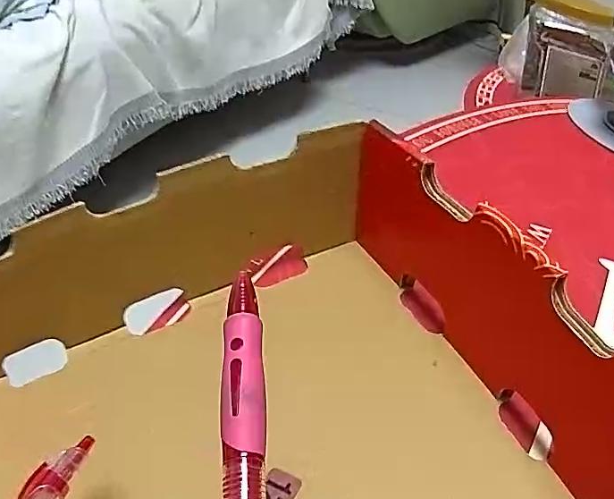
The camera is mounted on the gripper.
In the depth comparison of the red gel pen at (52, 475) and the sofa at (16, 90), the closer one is the red gel pen.
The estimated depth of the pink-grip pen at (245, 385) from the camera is 5.1 inches.
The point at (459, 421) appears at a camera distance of 10.1 inches.
